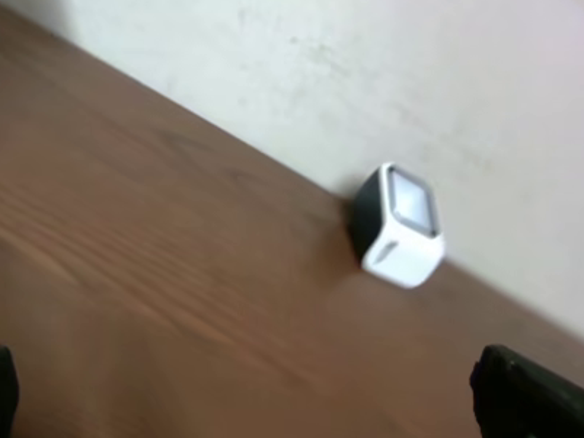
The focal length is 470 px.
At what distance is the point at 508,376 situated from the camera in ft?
0.277

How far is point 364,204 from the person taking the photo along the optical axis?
569 mm

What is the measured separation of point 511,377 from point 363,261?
1.474 ft

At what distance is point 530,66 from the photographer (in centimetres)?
57.6

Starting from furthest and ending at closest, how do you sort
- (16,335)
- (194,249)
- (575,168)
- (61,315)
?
(575,168), (194,249), (61,315), (16,335)

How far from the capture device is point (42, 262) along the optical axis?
0.288 m

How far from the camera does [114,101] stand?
491mm

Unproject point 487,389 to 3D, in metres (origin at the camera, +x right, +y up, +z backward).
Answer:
(0.035, -0.031, -0.091)

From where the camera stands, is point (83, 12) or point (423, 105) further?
point (423, 105)

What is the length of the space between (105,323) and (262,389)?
0.115 metres

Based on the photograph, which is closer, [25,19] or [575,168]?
[25,19]

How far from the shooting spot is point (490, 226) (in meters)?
0.697

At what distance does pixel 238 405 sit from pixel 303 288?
0.518 feet

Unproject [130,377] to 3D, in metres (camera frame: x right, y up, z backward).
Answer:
(-0.095, -0.093, -0.269)

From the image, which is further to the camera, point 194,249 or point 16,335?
point 194,249

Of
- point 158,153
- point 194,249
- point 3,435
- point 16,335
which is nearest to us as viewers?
point 3,435

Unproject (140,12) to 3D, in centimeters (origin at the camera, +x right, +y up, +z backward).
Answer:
(-17.3, 23.7, -51.8)

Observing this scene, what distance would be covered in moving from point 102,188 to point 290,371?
8.19 inches

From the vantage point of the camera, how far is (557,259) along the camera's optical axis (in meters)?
0.734

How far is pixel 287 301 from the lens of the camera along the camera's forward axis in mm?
412

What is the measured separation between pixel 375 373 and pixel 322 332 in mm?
55

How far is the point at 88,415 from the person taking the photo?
0.780 feet

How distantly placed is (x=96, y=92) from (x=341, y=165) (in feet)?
1.046
